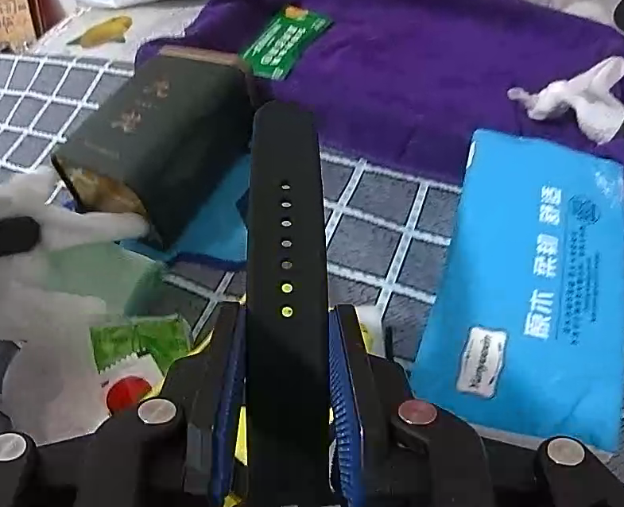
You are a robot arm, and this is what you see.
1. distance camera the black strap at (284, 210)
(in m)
The camera is separated from the black strap at (284, 210) by 0.135 metres.
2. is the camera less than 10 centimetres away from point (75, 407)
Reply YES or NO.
NO
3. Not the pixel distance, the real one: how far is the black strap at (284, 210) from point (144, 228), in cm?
The actual distance between the black strap at (284, 210) and point (144, 228) is close to 16.1 centimetres.
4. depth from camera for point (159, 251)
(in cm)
The range from the camera to point (159, 251) is 28.9 centimetres.
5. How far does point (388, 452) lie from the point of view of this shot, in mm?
The distance between the lens and point (388, 452) is 74 millimetres.
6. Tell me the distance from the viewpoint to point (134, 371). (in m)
The camera sees point (134, 371) at a depth of 0.215 metres.
